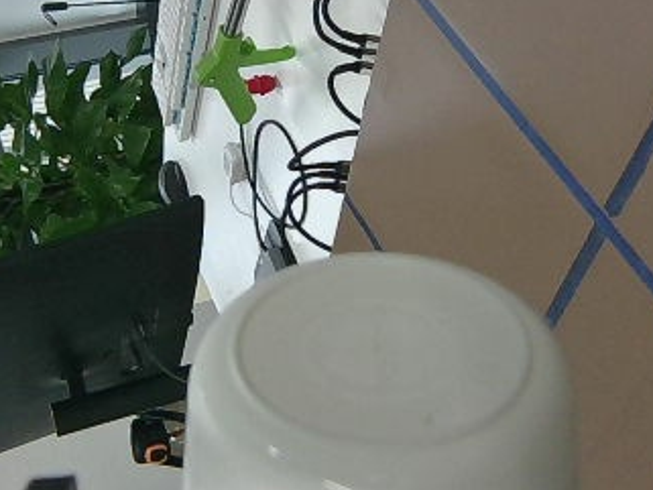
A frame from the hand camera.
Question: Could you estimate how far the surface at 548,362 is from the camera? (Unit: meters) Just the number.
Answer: 0.154

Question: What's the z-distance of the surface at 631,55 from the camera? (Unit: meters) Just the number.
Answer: 0.466

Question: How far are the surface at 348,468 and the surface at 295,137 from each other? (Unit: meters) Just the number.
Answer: 0.970

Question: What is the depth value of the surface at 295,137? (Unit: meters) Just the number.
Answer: 1.096

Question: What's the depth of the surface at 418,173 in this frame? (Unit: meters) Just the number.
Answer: 0.700

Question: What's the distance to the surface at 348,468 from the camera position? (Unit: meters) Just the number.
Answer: 0.139

